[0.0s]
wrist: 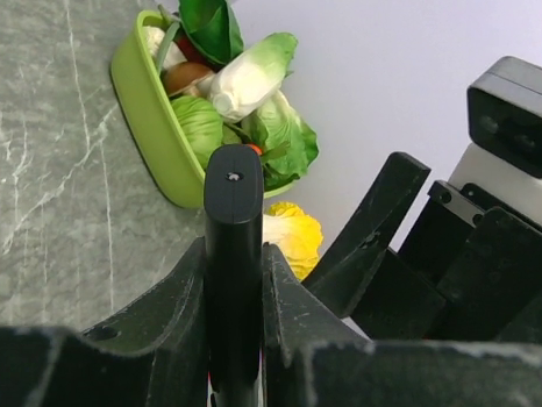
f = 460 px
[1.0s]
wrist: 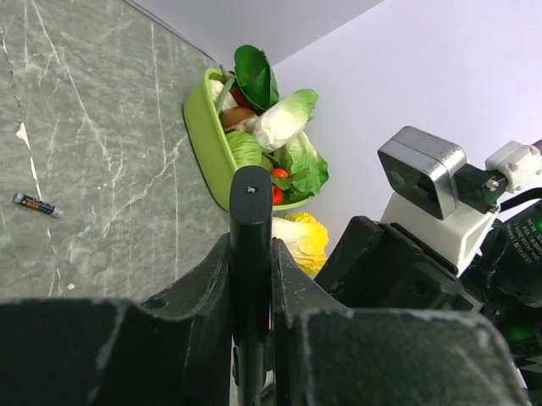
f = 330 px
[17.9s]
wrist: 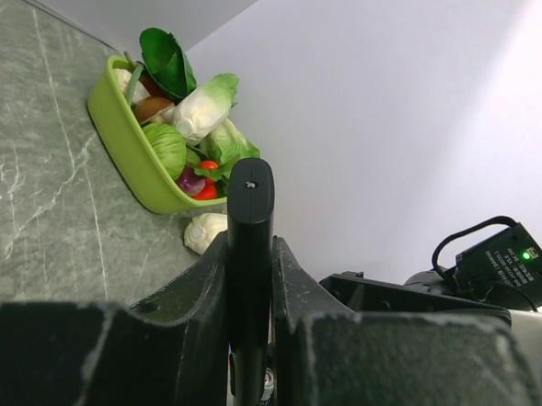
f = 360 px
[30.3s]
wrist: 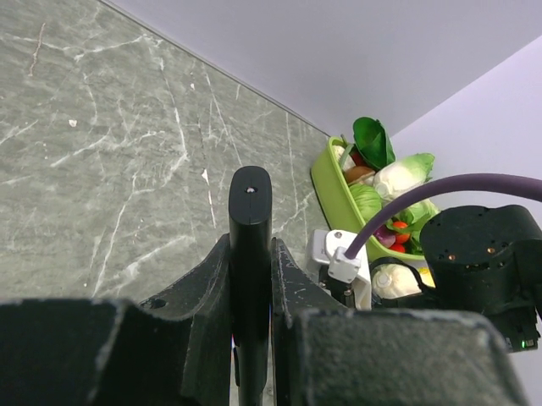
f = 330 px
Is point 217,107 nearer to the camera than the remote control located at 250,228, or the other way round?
remote control located at 250,228

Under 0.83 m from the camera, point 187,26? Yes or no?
yes

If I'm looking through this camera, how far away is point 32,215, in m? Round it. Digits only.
0.29

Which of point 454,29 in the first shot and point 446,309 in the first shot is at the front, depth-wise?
point 446,309 in the first shot

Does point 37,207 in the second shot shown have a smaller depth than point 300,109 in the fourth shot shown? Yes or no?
yes

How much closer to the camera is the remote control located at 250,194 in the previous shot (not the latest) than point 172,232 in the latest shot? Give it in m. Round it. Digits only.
0.29

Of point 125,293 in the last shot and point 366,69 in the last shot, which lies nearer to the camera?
point 125,293 in the last shot

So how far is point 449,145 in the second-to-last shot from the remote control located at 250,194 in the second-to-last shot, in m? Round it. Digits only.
0.77

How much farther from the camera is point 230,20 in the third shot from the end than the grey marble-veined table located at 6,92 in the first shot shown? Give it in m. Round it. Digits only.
0.30

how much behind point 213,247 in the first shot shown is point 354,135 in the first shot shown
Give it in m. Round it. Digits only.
0.73

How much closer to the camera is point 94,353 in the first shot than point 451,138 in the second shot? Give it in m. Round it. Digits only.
0.69

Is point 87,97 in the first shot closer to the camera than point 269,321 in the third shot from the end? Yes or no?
no

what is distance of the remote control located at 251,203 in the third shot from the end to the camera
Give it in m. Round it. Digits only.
0.10

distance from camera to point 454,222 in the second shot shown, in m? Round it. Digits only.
0.18

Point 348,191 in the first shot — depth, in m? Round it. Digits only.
0.84

